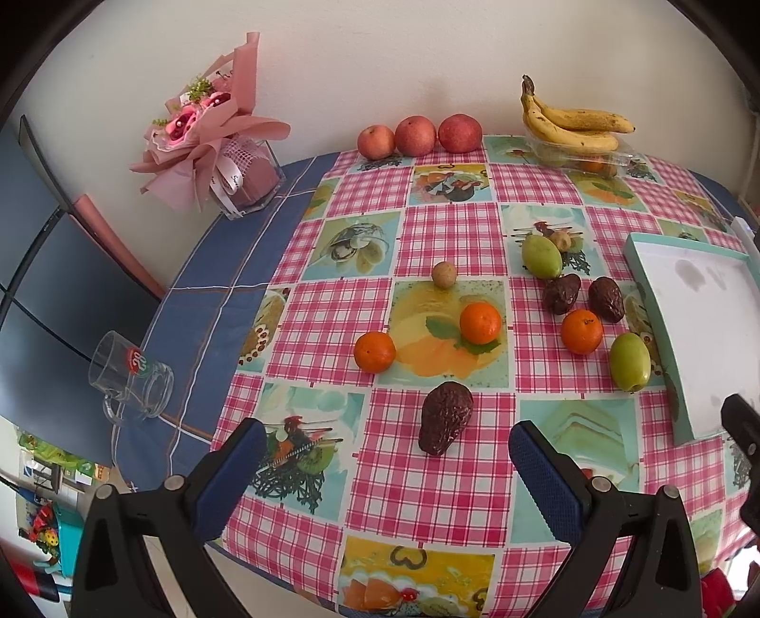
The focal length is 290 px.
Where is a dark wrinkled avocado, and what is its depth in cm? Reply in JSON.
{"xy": [447, 406], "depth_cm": 19.9}
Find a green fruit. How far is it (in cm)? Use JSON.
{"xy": [542, 258], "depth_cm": 24.2}
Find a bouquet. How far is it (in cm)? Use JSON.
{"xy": [212, 144], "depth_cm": 28.6}
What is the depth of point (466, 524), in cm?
17.4
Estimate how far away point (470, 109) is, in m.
0.416
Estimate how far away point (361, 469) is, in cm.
21.7
